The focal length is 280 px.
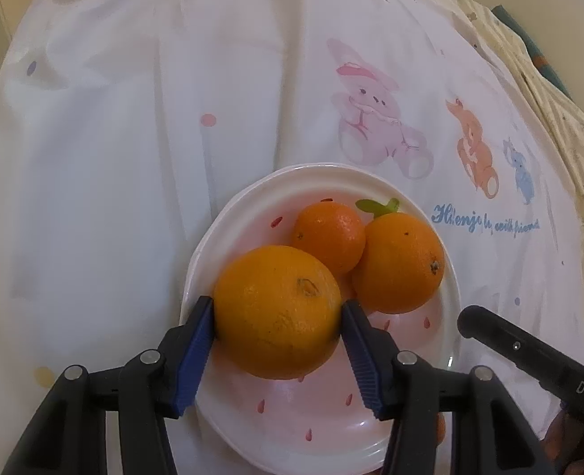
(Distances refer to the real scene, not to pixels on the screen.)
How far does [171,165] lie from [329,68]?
0.560ft

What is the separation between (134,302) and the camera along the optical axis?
11.2cm

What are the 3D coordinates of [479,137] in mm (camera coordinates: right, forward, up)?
(259, 296, 135)

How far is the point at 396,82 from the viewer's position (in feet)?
0.825

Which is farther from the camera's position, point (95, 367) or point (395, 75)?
point (395, 75)

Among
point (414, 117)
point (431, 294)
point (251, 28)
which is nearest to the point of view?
point (431, 294)

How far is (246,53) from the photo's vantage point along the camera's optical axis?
17.7 centimetres

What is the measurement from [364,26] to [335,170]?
0.253 metres

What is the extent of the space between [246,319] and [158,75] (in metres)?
0.155

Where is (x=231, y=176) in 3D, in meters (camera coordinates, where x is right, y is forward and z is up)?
(-0.035, 0.154, 0.035)

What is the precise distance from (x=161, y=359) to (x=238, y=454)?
9.7cm

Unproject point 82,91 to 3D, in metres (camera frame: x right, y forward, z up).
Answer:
(-0.120, 0.108, 0.085)

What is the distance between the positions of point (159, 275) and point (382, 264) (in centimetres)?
11.7

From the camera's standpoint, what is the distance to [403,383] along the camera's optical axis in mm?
66

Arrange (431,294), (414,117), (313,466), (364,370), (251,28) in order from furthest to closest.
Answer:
(414,117)
(251,28)
(431,294)
(313,466)
(364,370)

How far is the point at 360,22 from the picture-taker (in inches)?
10.42

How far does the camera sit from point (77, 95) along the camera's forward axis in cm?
10.5

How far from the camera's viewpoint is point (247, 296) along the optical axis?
0.333 feet

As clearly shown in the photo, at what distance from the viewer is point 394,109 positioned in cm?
23.6

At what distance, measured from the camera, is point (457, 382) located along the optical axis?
65 mm

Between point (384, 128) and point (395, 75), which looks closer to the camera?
point (384, 128)

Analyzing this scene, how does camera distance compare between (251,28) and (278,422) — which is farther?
(251,28)

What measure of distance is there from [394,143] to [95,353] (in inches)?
10.23
